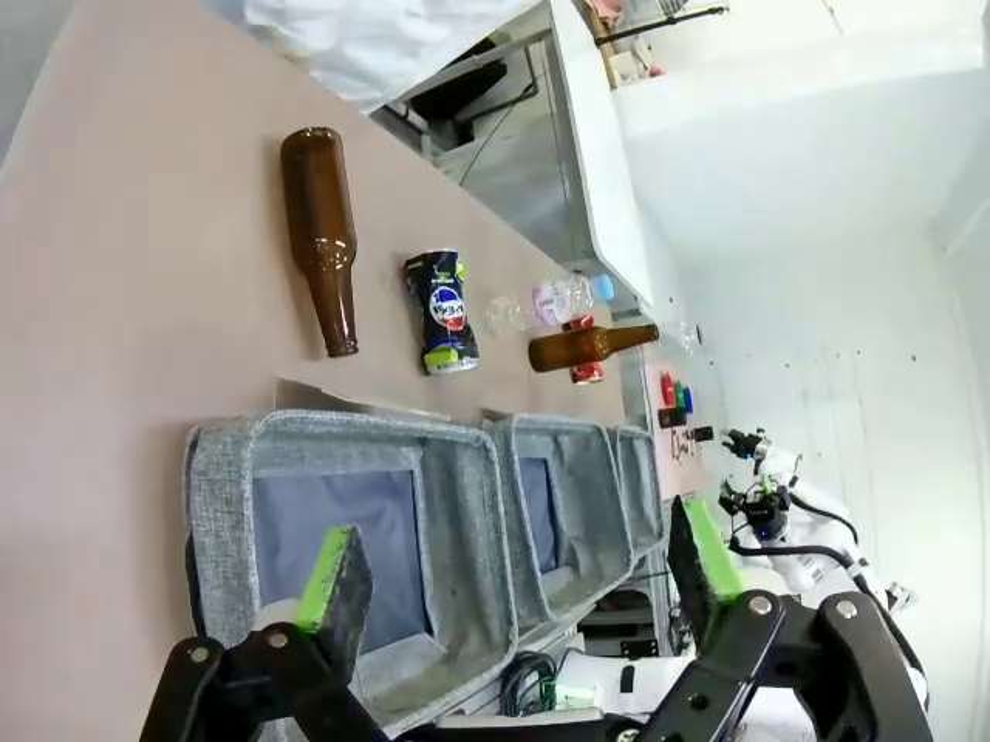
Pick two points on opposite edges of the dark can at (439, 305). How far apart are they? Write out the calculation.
Real span: about 12.3 cm
Edge pixels: (430, 252), (452, 371)
Span in pixels = sqrt((452 - 430)^2 + (371 - 252)^2) = 121 px
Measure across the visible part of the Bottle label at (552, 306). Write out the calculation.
Real span: about 5.6 cm
Edge pixels: (547, 281), (556, 325)
Span in pixels = sqrt((556 - 547)^2 + (325 - 281)^2) = 45 px
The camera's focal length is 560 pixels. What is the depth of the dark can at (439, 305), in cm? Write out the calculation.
Distance from the camera = focal length * real span / span in pixels = 560 * 12.3 / 121 = 56.9 cm
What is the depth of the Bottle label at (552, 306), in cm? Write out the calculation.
Distance from the camera = focal length * real span / span in pixels = 560 * 5.6 / 45 = 69.7 cm
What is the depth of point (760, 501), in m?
1.05
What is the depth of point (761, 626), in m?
0.09
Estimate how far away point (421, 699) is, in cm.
39.9
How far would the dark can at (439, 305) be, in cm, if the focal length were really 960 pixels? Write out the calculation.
Distance from the camera = focal length * real span / span in pixels = 960 * 12.3 / 121 = 97.6 cm
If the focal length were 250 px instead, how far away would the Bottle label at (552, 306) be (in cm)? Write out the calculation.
Distance from the camera = focal length * real span / span in pixels = 250 * 5.6 / 45 = 31.1 cm
